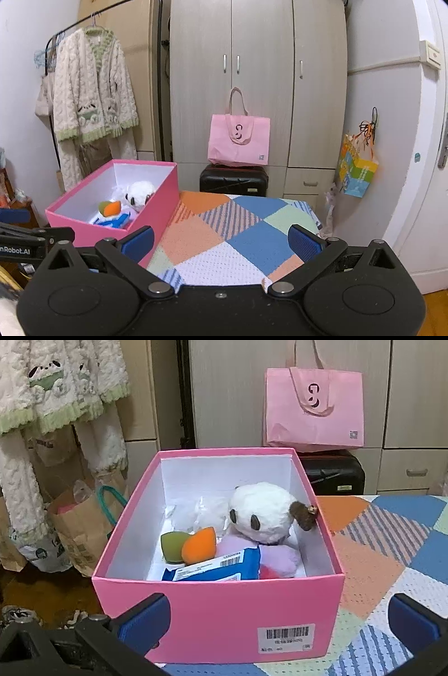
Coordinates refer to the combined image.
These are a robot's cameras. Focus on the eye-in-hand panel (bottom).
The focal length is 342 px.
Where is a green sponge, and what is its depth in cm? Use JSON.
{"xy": [174, 545], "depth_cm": 40.1}
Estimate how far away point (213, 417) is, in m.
1.120
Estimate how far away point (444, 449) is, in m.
1.290
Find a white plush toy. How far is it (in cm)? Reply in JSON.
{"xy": [263, 514], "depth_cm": 38.4}
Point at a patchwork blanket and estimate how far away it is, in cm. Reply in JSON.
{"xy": [432, 564], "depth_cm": 43.4}
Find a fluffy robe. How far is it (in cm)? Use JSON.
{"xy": [48, 349], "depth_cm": 67.9}
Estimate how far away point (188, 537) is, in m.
0.408
